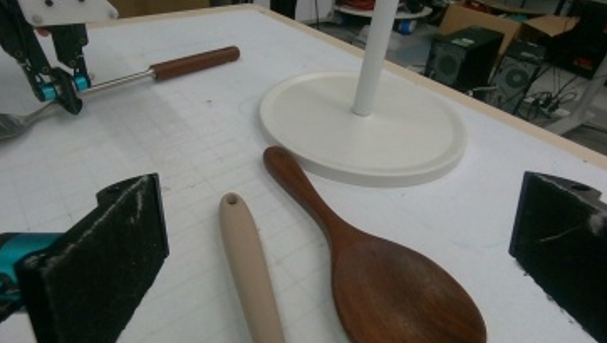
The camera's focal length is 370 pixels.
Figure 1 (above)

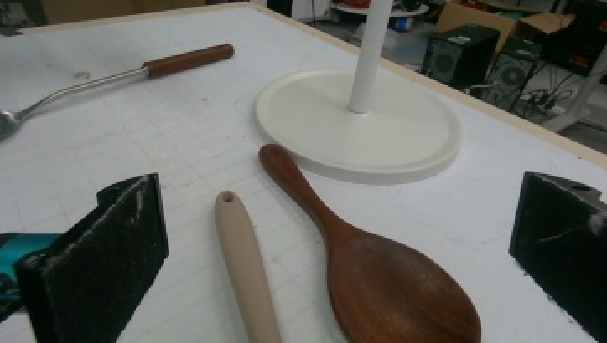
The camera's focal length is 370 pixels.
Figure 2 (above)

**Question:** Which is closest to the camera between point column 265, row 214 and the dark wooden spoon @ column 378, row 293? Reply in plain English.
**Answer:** The dark wooden spoon @ column 378, row 293, by the look of it.

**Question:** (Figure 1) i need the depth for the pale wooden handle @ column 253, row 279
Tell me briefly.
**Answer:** Approximately 20.1 centimeters.

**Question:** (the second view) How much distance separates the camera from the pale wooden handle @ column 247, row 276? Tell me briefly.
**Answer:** 20.2 centimeters or so.

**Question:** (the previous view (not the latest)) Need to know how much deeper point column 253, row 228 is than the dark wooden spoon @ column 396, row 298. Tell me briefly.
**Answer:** Around 3.4 centimeters deeper.

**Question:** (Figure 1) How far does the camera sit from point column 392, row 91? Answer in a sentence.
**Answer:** That's 42.0 centimeters.

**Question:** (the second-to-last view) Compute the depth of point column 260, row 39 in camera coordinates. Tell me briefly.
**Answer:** 56.1 centimeters, roughly.

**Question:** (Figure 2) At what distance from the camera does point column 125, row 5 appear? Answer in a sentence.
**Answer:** It's about 170.0 centimeters away.

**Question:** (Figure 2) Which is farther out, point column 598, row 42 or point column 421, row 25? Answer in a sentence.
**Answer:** Point column 421, row 25 is further.

